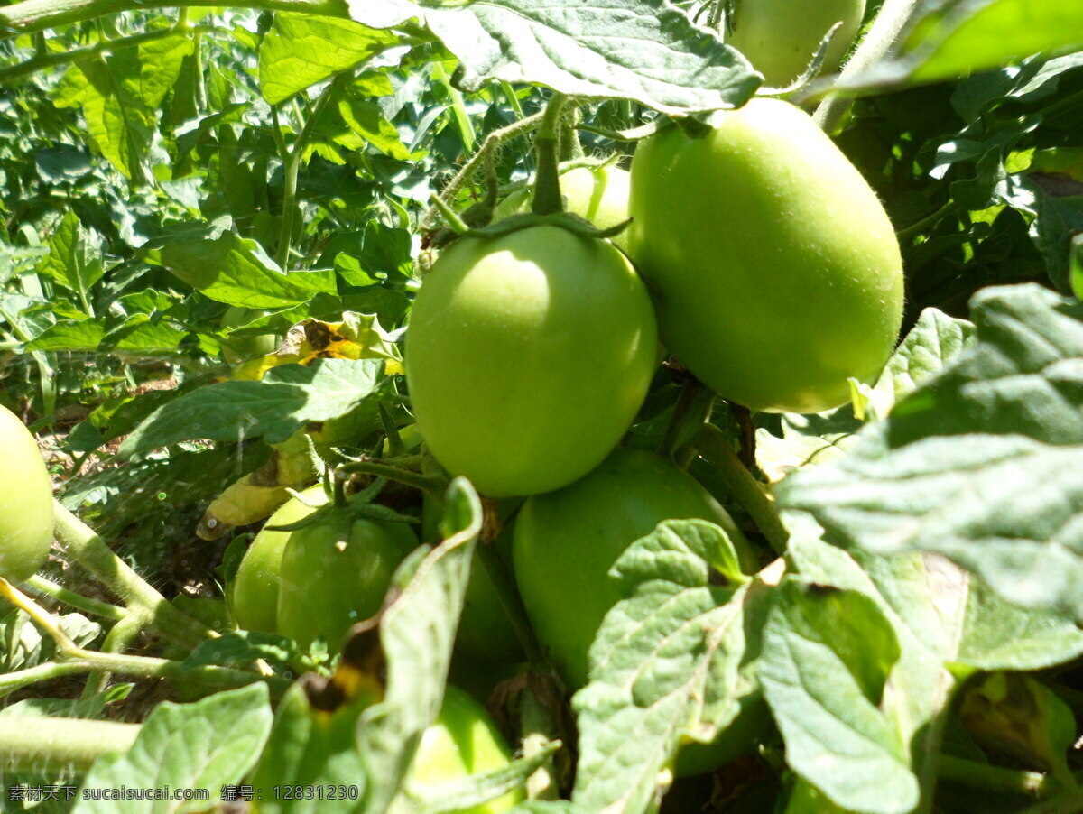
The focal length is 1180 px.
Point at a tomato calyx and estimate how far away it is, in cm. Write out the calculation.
Pixel: (547, 221)
Edges: (460, 236), (629, 223)
Size in pixels = √((629 - 460)² + (236 - 223)²) = 169 px
True size ≈ 4.1 cm
Depth = focal length · true size / size in pixels = 1180 · 4.1 / 169 = 28.6 cm
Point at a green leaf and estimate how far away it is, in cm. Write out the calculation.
Pixel: (261, 405)
Edges: (124, 439), (380, 374)
Size in pixels = √((380 - 124)² + (439 - 374)²) = 264 px
True size ≈ 7.0 cm
Depth = focal length · true size / size in pixels = 1180 · 7.0 / 264 = 31.3 cm
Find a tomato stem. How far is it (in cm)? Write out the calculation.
Pixel: (124, 578)
Edges: (53, 509), (199, 643)
Size in pixels = √((199 - 53)² + (643 - 509)²) = 198 px
True size ≈ 5.7 cm
Depth = focal length · true size / size in pixels = 1180 · 5.7 / 198 = 34.0 cm
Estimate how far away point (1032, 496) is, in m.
0.174
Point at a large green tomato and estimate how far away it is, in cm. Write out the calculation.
Pixel: (767, 259)
Edges: (680, 129), (843, 402)
Size in pixels = √((843 - 680)² + (402 - 129)²) = 318 px
True size ≈ 7.5 cm
Depth = focal length · true size / size in pixels = 1180 · 7.5 / 318 = 27.8 cm
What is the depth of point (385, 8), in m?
0.299
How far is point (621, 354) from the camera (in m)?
0.271
